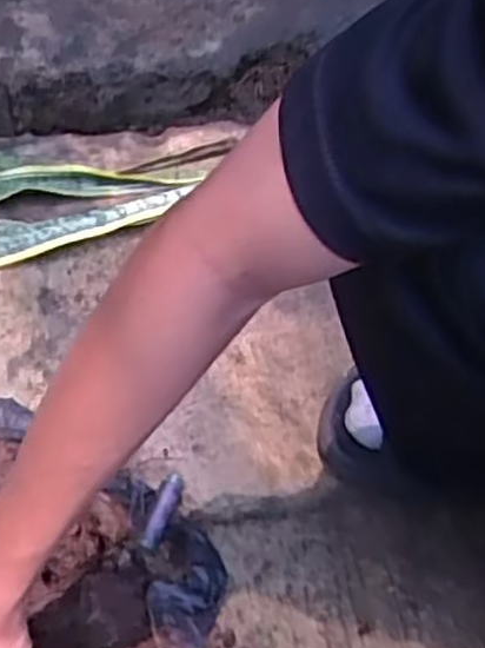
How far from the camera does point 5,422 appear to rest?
707 millimetres

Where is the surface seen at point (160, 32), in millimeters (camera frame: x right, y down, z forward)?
(-105, -374, 1015)

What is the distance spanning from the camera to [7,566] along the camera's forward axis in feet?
1.490

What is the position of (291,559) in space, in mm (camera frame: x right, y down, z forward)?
(38, 183, 681)

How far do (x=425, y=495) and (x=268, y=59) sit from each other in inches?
23.34

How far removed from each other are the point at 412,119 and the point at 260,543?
47.4 centimetres

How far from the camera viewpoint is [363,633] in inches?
26.04

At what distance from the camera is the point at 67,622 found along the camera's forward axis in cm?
60.3

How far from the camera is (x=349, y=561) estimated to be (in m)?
0.682

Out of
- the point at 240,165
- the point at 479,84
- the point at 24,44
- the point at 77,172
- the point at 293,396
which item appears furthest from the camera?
the point at 24,44

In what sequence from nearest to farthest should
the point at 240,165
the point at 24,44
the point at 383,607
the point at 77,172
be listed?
the point at 240,165
the point at 383,607
the point at 77,172
the point at 24,44

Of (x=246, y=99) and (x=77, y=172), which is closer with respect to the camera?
(x=77, y=172)

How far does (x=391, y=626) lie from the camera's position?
66.5cm

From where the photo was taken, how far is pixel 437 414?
0.488m

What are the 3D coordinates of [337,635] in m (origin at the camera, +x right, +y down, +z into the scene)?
(0.071, 0.233, 0.659)

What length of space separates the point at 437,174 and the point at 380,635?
1.553 ft

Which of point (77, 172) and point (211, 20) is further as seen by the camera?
point (211, 20)

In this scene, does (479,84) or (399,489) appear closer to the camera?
(479,84)

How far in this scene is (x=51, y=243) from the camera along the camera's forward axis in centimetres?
80.4

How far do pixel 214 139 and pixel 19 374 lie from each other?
34.8 cm

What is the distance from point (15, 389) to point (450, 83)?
1.819ft

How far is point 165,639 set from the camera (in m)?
0.633

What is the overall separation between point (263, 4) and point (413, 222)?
838mm
